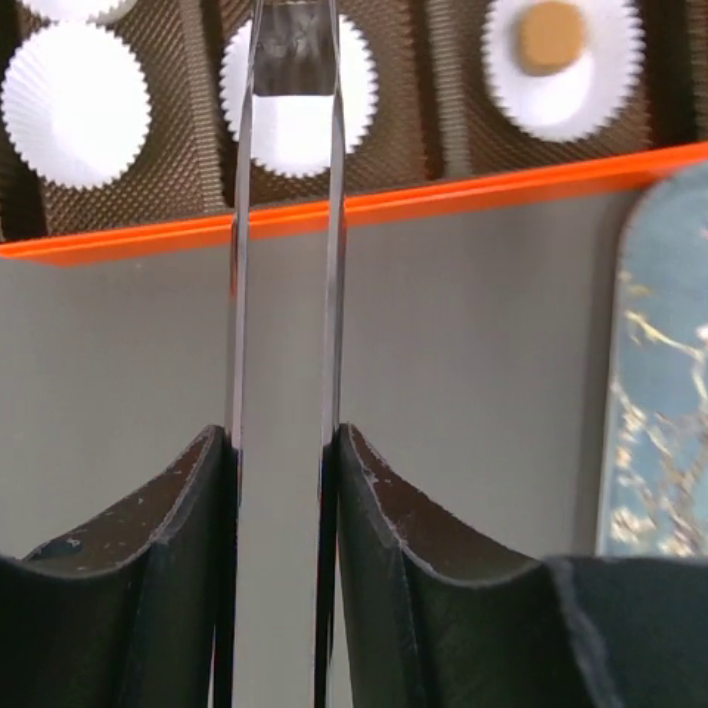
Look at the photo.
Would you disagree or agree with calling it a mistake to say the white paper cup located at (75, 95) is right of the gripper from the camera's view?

agree

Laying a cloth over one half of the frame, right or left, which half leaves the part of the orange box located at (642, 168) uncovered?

left

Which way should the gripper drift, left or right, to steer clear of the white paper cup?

right

